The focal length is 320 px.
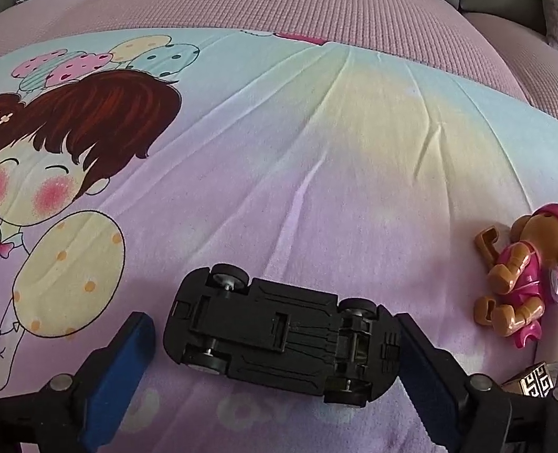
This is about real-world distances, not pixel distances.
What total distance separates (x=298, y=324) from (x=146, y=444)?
70 millimetres

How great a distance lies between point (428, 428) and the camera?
0.237 ft

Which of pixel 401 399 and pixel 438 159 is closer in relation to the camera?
pixel 401 399

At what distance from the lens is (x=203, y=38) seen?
0.806ft

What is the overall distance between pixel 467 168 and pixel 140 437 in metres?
0.209

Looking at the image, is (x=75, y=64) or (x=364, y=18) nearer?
(x=75, y=64)

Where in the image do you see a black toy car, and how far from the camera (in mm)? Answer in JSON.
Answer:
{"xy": [280, 336], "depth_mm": 93}

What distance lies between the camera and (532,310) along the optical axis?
9.9cm

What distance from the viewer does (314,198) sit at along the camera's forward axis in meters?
0.147

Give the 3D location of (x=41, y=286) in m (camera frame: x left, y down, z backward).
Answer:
(0.109, 0.027, -0.117)

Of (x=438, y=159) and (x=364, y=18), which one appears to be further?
(x=364, y=18)

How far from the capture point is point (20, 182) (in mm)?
147

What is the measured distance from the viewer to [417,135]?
179mm

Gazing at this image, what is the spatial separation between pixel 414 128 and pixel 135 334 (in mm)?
186

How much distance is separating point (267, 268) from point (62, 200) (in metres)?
0.114

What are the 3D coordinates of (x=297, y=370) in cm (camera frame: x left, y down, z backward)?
(-0.6, 4.3, -8.8)

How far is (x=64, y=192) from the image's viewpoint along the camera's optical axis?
0.144 m

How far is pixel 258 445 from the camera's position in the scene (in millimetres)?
91
